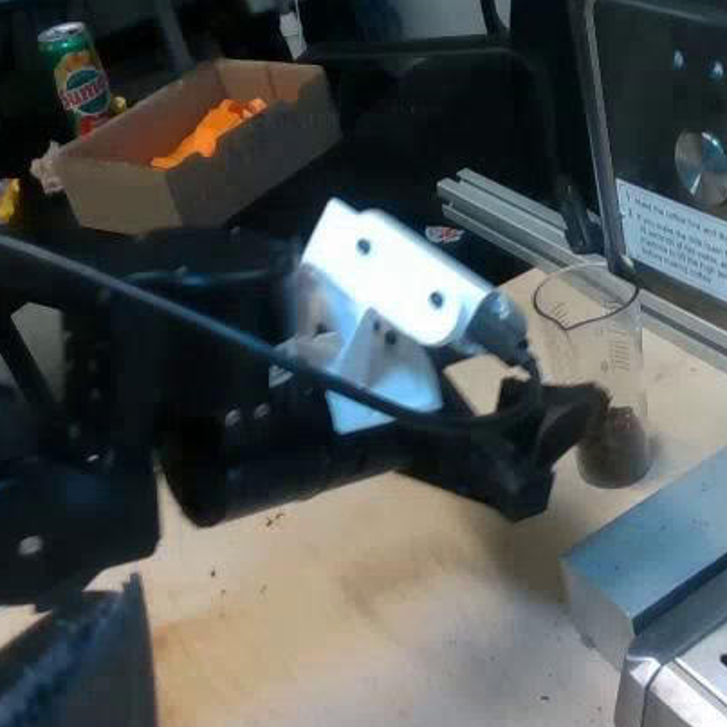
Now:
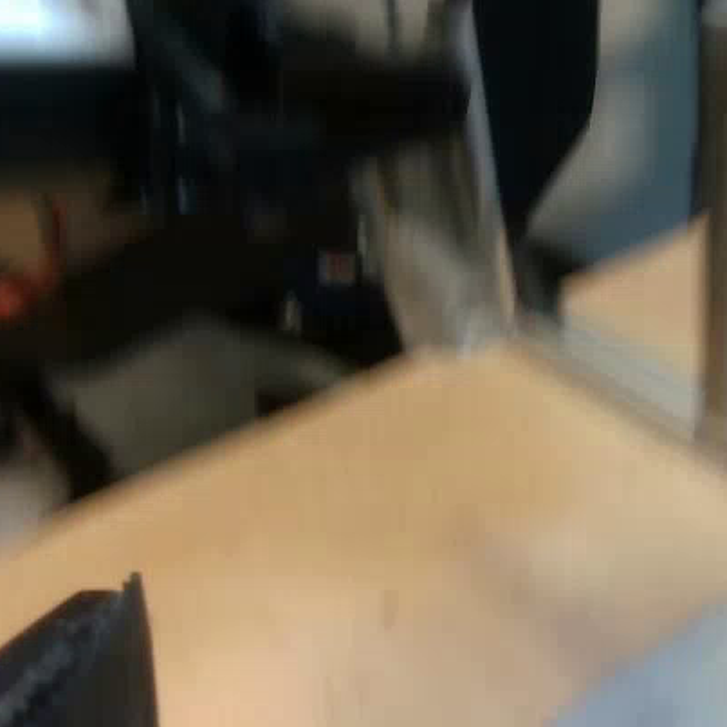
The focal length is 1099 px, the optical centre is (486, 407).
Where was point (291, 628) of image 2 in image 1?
[384, 491]
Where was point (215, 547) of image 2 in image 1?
hidden
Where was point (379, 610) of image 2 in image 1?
hidden
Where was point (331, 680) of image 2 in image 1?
[415, 526]
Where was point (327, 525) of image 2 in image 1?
hidden
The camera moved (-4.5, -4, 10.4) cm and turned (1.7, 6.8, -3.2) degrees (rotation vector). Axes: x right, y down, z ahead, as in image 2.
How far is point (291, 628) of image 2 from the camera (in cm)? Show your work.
In image 1: (384, 491)
Lens distortion: small
With the camera's turn undone = (384, 491) rotated by (-1.7, -6.8, 3.2) degrees = (244, 516)
Shift in y = 516 − 628 = -112 px
Pixels from centre = 516 − 407 = 109 px
Depth = (focal length × move down − pixels from centre × move ahead) / shift = (1099 × (-4) − 109 × 10.4) / (-112) = (-4396 − 1133.6) / (-112) = -5529.6 / (-112) = 49.4 cm
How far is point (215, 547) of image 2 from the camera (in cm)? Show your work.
In image 1: hidden, so can't triangulate
Estimated depth ≈ 55.1 cm
